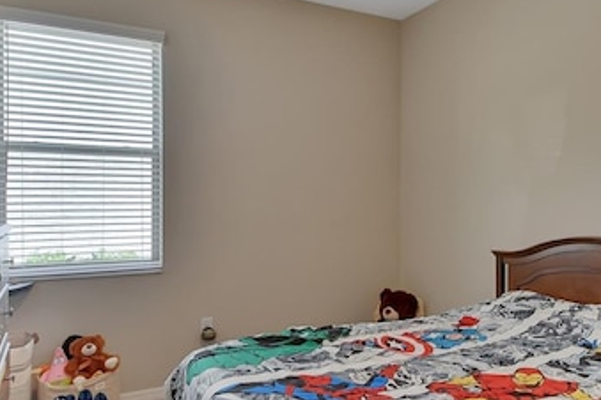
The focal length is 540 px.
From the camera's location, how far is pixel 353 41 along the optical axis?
15.0 feet

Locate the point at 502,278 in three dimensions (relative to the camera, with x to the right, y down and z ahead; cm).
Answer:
(132, 51, 336)

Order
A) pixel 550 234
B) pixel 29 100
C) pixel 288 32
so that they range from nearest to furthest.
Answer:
1. pixel 550 234
2. pixel 29 100
3. pixel 288 32

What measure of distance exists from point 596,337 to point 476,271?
1529mm

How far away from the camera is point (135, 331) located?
381 cm

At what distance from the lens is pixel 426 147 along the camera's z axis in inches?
172

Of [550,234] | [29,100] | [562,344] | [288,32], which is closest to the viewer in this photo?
[562,344]

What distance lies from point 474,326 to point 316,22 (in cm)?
277

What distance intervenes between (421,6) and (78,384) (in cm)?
362

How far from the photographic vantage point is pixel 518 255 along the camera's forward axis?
3204 millimetres

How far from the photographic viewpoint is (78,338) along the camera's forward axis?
11.2 feet

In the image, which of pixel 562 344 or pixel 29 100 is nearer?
pixel 562 344

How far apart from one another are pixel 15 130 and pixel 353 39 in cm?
250

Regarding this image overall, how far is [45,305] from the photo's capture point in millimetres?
3611

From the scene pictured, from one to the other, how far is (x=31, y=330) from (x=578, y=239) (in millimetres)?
3336

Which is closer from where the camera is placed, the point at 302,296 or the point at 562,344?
the point at 562,344

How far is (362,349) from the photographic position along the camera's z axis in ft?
7.76

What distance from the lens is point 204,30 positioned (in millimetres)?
4106

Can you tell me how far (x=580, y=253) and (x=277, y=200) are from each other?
2.25 metres

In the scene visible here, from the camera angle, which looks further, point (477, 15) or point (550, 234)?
point (477, 15)

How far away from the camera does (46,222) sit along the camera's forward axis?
12.1 ft

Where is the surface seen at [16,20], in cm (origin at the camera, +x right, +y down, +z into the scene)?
(-163, -102, 363)

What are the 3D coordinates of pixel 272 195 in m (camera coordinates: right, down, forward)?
(-0.19, -0.02, 4.24)
